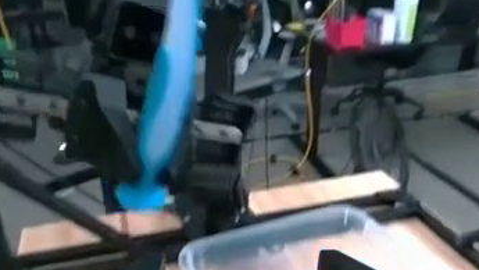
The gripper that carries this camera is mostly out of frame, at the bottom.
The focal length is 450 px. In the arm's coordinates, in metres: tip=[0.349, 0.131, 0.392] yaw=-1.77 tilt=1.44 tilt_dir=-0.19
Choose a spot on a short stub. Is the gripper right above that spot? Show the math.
Short stub: at (142, 196)
Spot straight below the gripper: below the image
Error right in the image ≈ -0.053 m
Error up in the image ≈ 0.140 m
Image right, in the arm's axes = (cos(yaw), sin(yaw)) = (cos(-1.77), sin(-1.77)) = (-0.198, -0.980)
Image up, in the arm's axes = (-sin(yaw), cos(yaw)) = (0.980, -0.198)
Move = error right × image right + error up × image up = -0.053 × (-0.198, -0.980) + 0.140 × (0.980, -0.198) = (0.148, 0.024) m
Goal = tip + move = (0.349, 0.131) + (0.148, 0.024) = (0.497, 0.155) m
Distance to move = √(0.148² + 0.024²) = 0.150 m
Lined up (within 0.02 m)? 0.150 ≥ 0.02, so no
